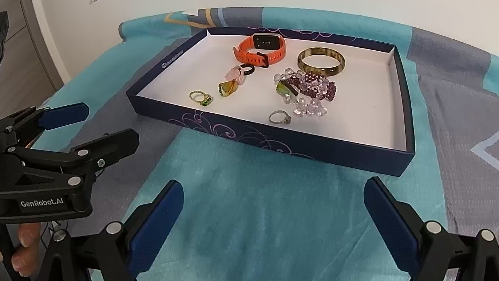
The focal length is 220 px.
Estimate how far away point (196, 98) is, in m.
0.248
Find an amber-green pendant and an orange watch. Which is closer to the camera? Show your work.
Amber-green pendant: at (227, 88), depth: about 24.3 cm
Orange watch: at (257, 41), depth: about 31.3 cm
Depths: 24.3 < 31.3
Answer: amber-green pendant
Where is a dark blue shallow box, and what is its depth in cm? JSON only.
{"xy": [366, 131], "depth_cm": 19.5}
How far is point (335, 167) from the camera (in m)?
0.172
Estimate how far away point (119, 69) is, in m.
0.342
